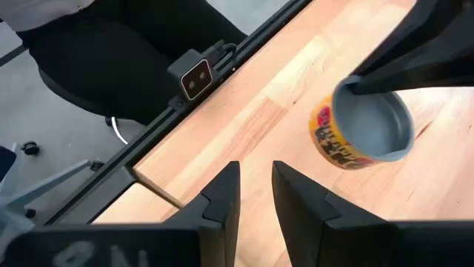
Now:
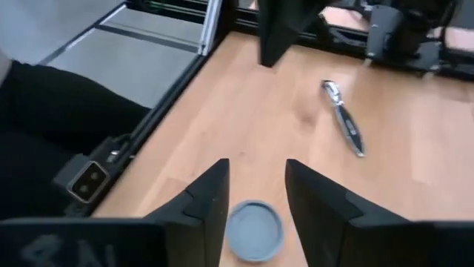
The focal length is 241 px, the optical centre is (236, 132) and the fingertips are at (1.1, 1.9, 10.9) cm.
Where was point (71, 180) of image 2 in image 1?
[184, 72]
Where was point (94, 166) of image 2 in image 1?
[204, 65]
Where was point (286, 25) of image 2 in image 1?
out of view
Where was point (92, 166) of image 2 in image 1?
[202, 64]
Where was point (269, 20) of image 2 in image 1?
out of view
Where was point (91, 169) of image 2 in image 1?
[201, 68]
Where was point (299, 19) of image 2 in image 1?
out of view
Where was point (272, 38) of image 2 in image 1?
out of view
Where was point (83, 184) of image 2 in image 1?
[192, 80]
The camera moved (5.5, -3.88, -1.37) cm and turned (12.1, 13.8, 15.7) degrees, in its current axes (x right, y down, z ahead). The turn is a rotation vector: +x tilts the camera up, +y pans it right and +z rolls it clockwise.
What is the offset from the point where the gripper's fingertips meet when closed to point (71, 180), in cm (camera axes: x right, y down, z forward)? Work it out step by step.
Match in image 1: (184, 72)
Lens distortion: small
Without the rotation = (184, 72) rotated by (-12.1, -13.8, -15.7) degrees = (113, 146)
Parallax in x = 113 - 71 = 42 px
Pixels from centre = 113 - 236 = -123 px
Depth = (focal length * move right - pixels from centre * move ahead) / parallax = (241 * 5.5 - (-123) * (-1.37)) / 42 = (1325.5 - 168.51) / 42 = 1156.99 / 42 = 27.5 cm
Right of the camera ≈ -19.0 cm
Down from the camera ≈ 5.6 cm
From the fingertips = (right, down, depth) - fingertips = (-19.0, 5.6, 27.5) - (1.1, 1.9, 10.9) = (-20.1, 3.7, 16.6) cm
Between the fingers? no
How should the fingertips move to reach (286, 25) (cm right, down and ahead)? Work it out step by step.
Match in image 1: out of view, so can't triangulate
Depth ≈ 18.6 cm
Right of the camera = (x - centre x) * depth / focal length = (286 - 236) * 18.6 / 241 = 3.9 cm
Down from the camera = (y - centre y) * depth / focal length = (25 - 132) * 18.6 / 241 = -8.3 cm
From the fingertips = (right, down, depth) - fingertips = (3.9, -8.3, 18.6) - (1.1, 1.9, 10.9) = (2.8, -10.2, 7.7) cm
Between the fingers? no
